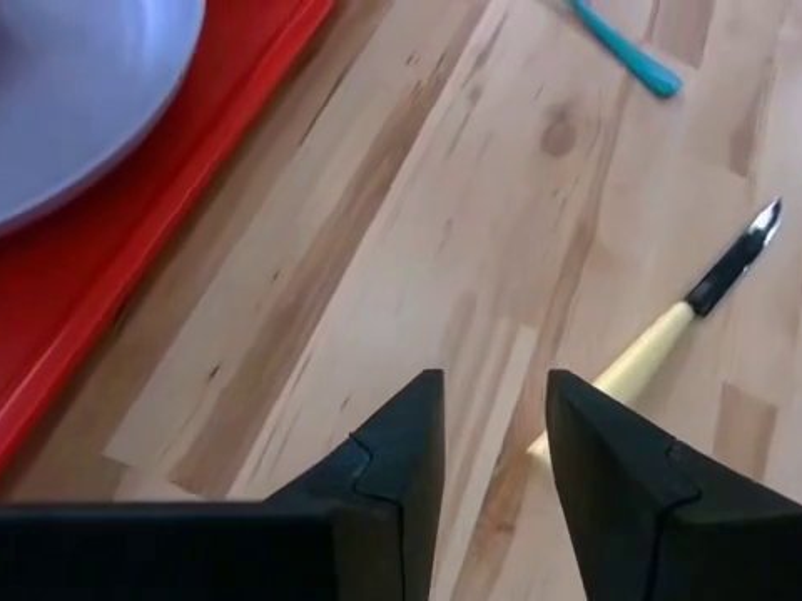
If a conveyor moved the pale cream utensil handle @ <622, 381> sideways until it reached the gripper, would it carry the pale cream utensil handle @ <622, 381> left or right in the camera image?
left

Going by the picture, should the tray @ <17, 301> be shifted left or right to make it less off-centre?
right

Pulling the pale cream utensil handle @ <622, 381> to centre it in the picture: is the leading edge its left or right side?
left

